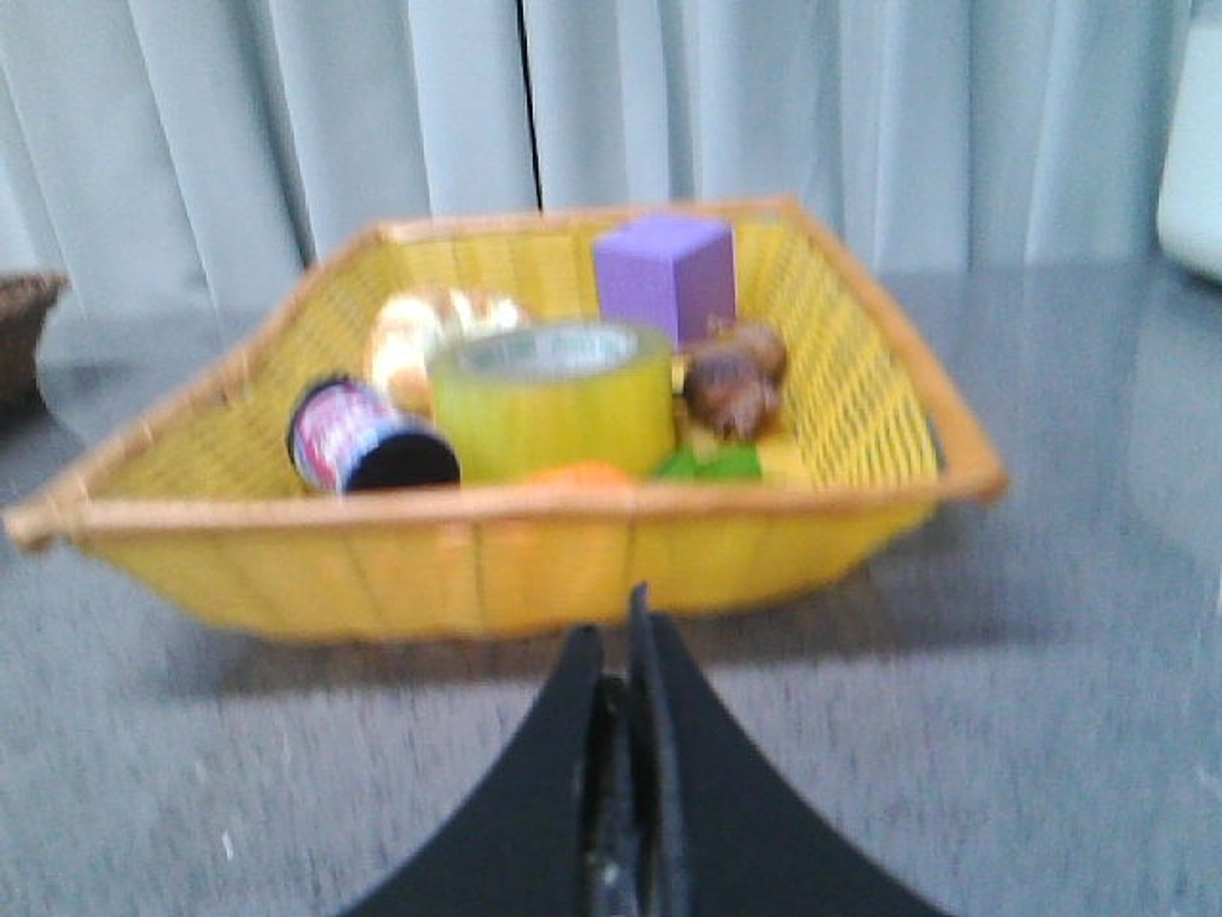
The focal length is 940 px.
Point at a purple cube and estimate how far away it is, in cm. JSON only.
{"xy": [663, 268], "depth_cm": 51.5}
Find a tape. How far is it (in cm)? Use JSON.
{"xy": [562, 392], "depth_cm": 37.6}
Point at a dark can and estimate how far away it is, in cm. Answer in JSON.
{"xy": [354, 440], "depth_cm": 35.6}
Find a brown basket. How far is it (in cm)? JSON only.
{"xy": [31, 295], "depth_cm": 56.6}
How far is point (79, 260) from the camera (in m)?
0.784
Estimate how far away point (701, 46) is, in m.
0.683
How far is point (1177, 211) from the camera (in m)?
0.628
